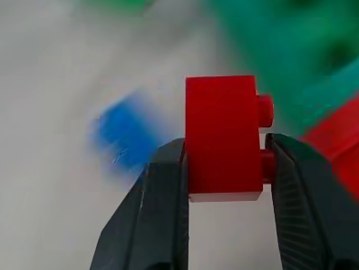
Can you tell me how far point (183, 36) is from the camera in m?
0.22

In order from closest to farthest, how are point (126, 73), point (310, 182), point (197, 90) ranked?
point (310, 182) < point (197, 90) < point (126, 73)

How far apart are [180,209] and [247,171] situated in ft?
0.09

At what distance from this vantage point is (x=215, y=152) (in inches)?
3.59

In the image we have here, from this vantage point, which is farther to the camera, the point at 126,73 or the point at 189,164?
the point at 126,73

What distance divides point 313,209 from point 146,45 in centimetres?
17.8

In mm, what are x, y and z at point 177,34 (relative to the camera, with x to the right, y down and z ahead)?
(-1, -63, 223)

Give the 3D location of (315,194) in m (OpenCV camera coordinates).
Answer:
(0.026, 0.011, 0.066)

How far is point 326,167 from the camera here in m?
0.07

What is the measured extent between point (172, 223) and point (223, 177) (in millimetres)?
28

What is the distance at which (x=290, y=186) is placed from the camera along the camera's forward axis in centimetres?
7.5

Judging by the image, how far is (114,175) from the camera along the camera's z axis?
0.576ft

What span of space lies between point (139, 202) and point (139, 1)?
171 mm

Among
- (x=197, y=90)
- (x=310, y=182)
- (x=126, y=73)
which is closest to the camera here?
(x=310, y=182)

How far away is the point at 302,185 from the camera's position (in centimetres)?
6.9

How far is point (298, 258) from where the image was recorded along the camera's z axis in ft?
0.23

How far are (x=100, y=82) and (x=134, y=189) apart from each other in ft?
0.48

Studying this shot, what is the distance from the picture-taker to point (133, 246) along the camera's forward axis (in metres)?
0.06

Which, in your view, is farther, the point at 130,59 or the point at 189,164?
the point at 130,59

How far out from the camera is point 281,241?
0.267ft

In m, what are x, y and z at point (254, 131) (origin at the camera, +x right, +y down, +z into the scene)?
(0.019, -0.001, 0.092)
